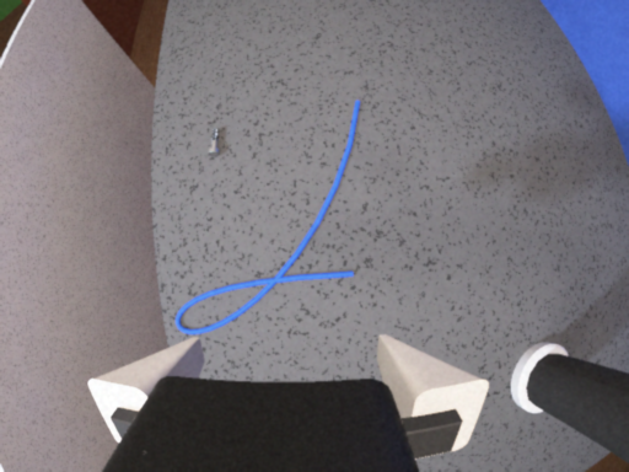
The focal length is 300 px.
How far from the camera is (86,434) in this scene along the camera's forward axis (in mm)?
408

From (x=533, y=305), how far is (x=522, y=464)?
23.1 centimetres

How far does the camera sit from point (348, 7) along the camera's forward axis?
37.4 cm

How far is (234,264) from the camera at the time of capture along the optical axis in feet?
1.057

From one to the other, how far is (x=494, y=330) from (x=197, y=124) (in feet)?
1.445

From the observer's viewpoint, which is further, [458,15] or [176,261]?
[458,15]

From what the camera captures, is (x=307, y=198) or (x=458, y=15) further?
(x=458, y=15)

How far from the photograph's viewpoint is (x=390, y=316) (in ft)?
1.005

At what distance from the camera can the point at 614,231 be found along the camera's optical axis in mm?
303

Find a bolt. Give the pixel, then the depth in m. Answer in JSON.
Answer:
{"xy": [214, 144], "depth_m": 0.333}

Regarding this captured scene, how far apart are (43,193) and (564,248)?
2.985 ft

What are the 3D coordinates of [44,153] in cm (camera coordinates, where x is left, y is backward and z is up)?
(57.9, -45.3, 17.8)

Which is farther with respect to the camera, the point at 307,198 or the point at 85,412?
the point at 85,412

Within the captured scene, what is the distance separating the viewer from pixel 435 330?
0.301 metres

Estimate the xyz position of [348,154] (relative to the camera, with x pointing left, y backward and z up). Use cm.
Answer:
(-3.8, -33.0, 9.1)

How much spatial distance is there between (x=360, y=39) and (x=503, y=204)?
29.1cm

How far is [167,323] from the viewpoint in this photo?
1.034ft

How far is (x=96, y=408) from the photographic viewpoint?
46.9 cm
